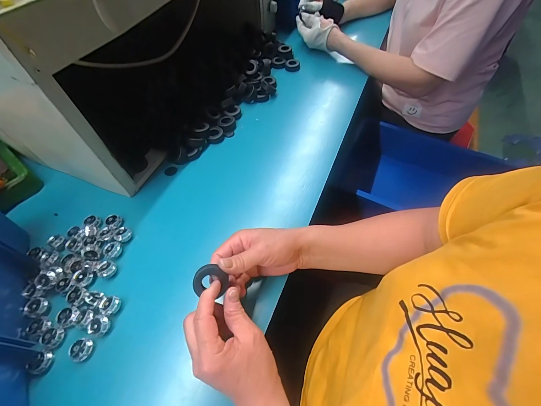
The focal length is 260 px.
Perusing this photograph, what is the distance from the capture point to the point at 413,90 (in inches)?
24.02

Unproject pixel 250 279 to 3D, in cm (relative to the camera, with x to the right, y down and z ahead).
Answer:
(-2.8, 10.5, 35.9)

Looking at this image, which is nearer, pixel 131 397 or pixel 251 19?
pixel 131 397

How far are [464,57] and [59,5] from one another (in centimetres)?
68.5

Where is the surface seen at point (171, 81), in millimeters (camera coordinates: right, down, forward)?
(-210, -256, 555)

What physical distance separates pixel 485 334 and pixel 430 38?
2.003ft

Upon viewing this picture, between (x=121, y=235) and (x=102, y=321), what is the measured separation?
12.4 centimetres

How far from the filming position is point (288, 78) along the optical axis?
678 millimetres

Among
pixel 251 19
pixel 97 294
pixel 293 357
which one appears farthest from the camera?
pixel 251 19

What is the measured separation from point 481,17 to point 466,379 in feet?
2.08

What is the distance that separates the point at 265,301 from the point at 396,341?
7.32 inches

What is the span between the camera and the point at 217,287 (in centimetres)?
28.2

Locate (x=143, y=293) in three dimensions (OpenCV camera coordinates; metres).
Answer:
(-0.179, 0.127, 0.369)

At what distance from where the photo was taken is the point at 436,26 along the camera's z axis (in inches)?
21.58

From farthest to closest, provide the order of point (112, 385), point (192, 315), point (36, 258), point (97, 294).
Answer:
point (36, 258), point (97, 294), point (112, 385), point (192, 315)

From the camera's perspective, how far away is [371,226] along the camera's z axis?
371 mm

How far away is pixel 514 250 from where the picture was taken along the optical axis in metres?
0.20

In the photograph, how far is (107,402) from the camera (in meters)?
0.30

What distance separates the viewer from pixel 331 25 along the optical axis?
0.65m

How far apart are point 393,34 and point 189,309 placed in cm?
85.9

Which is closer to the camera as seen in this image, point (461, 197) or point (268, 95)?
point (461, 197)

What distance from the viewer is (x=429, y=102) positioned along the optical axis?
2.336 feet

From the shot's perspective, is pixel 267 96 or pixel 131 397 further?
pixel 267 96
